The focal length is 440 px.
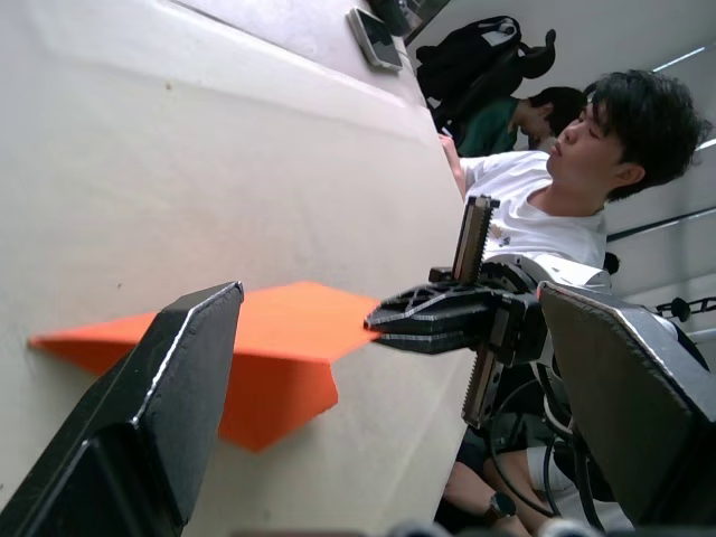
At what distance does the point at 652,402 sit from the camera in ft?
0.212

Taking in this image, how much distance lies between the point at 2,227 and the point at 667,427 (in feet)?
0.652

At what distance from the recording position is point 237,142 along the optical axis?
28.4 cm

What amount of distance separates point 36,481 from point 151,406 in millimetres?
15

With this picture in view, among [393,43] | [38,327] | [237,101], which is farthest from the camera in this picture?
[393,43]

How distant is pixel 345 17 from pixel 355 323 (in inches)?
18.75

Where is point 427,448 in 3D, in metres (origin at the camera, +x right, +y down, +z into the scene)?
(0.055, 0.145, 0.350)

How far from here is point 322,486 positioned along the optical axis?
0.237 metres

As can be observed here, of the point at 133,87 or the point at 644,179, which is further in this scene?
the point at 644,179

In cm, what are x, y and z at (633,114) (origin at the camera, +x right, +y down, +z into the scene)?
(48.3, -26.8, 76.3)

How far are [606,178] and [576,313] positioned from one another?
87.9cm

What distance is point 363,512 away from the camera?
0.257 metres

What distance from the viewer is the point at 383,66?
1.897ft

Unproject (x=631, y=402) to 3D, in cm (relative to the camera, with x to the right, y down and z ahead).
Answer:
(4.3, 2.2, 6.9)

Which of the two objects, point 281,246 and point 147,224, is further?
point 281,246

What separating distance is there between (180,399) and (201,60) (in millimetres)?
271

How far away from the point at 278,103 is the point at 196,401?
0.308 meters

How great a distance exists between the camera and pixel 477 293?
0.716 feet

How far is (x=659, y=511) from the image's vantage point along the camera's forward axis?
6.4 centimetres

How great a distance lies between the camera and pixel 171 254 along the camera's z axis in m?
0.211

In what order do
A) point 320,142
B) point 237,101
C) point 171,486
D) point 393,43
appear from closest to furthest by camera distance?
point 171,486
point 237,101
point 320,142
point 393,43

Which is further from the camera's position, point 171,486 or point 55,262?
point 55,262

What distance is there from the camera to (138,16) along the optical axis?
244mm
